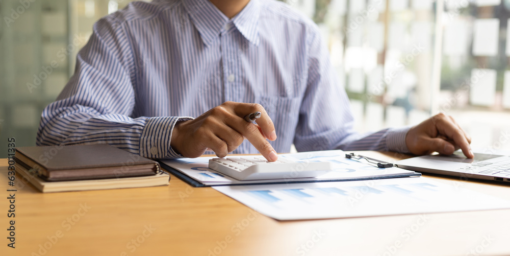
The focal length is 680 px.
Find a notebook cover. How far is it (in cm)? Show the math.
Location: (85, 160)
Endpoints: (17, 155), (157, 164)
Apparent span = √((157 - 17)² + (164 - 155)²) = 140 px
Physical span ≈ 19.1 cm
Depth = focal length · physical span / apparent span = 680 · 19.1 / 140 = 92.8 cm
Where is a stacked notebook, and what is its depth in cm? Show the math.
Location: (86, 168)
Endpoints: (15, 165), (169, 176)
Apparent span = √((169 - 15)² + (176 - 165)²) = 154 px
Physical span ≈ 20.6 cm
Depth = focal length · physical span / apparent span = 680 · 20.6 / 154 = 91.0 cm
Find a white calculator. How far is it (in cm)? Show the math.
Location: (268, 168)
Endpoints: (209, 166), (330, 170)
Apparent span = √((330 - 209)² + (170 - 166)²) = 121 px
Physical span ≈ 16.8 cm
Depth = focal length · physical span / apparent span = 680 · 16.8 / 121 = 94.4 cm
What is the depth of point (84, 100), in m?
1.289
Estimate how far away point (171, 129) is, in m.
1.088
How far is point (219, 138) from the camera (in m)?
1.037
